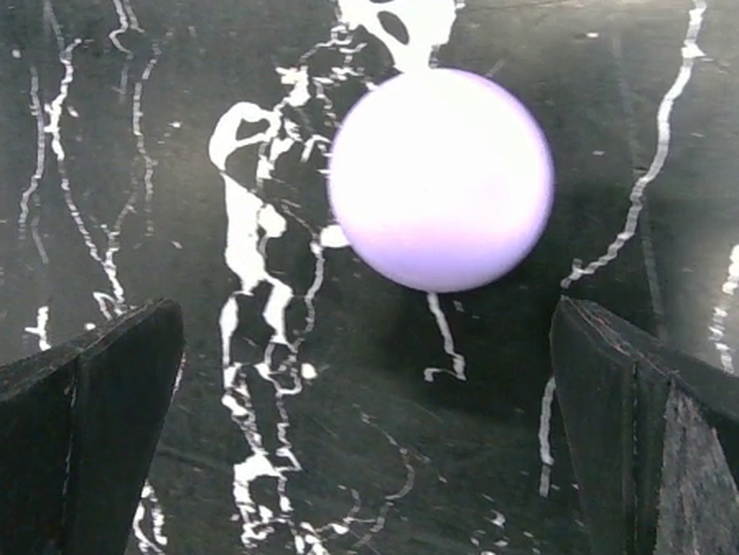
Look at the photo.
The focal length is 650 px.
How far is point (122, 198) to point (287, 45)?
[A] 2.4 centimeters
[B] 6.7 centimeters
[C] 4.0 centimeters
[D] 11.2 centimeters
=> B
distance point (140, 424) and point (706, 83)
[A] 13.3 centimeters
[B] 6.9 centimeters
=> A
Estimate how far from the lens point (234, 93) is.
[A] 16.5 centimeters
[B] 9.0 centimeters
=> A
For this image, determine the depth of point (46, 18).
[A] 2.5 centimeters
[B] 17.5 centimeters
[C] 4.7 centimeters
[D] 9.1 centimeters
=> B
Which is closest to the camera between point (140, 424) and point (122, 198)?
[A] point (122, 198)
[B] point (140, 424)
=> B
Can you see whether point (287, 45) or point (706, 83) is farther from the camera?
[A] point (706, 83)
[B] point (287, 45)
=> B
